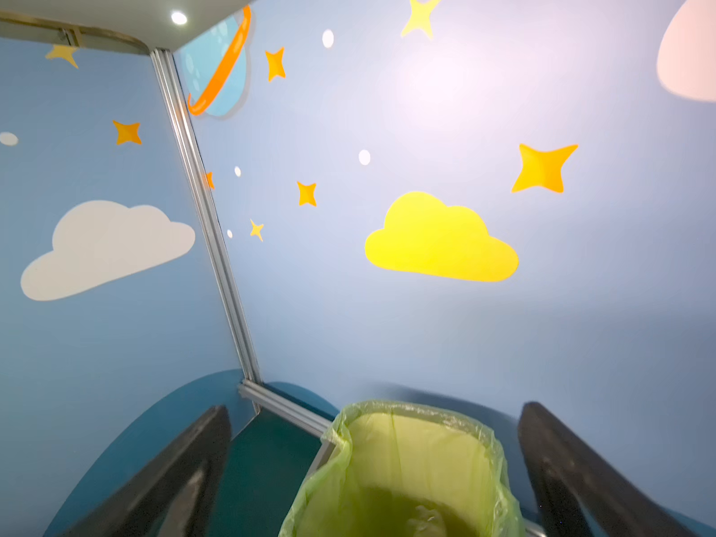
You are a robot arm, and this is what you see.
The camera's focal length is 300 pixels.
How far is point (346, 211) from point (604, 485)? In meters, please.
~0.499 m
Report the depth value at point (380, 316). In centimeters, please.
It's 58.4 cm away.
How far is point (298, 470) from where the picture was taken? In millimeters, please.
It's 781 mm away.
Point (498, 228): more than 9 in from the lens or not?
Yes.
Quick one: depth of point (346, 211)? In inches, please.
Depth: 21.2 in.
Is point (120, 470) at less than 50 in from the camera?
Yes.
